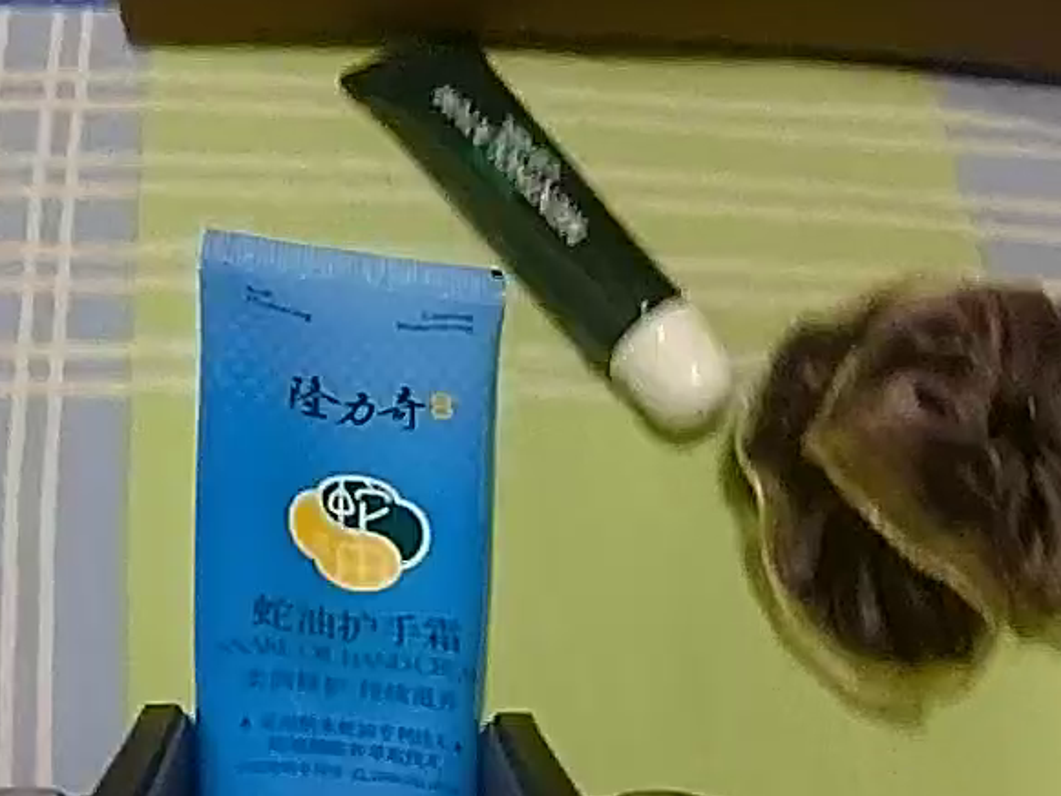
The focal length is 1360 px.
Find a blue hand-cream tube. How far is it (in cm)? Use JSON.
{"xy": [346, 377], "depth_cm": 12.9}
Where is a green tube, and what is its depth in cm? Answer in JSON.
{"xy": [437, 95], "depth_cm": 21.5}
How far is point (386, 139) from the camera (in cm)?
21.9
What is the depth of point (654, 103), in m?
0.229
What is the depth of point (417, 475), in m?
0.130
